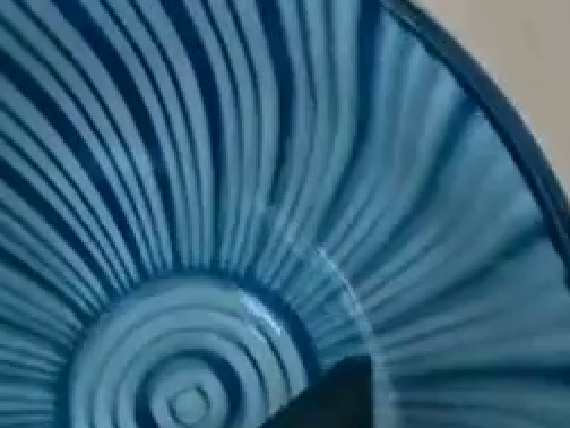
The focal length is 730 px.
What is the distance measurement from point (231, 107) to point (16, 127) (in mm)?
32

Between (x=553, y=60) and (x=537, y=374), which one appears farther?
(x=553, y=60)

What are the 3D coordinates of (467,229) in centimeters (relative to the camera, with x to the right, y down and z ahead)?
(2.8, 0.2, 10.8)

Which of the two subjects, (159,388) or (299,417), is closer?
(299,417)

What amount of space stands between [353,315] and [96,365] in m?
0.04

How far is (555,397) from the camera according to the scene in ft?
0.32

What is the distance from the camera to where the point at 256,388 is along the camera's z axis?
0.12 meters

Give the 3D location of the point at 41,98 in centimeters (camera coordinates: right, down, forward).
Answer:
(-3.6, -1.7, 11.7)

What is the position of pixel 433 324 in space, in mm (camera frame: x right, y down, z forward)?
(22, 17, 107)

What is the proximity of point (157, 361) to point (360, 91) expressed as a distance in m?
0.05

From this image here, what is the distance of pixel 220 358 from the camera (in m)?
0.12

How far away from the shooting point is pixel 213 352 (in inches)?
4.68

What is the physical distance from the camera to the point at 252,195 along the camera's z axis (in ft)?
0.39

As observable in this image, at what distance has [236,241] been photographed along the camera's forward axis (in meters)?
0.12

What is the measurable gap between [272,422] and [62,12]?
0.07 m

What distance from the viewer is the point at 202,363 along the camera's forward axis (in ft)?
0.39

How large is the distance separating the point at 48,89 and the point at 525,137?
0.08 m

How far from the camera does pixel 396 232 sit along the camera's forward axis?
0.364ft

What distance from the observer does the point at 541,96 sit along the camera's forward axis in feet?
0.41

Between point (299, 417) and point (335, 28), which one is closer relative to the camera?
point (299, 417)
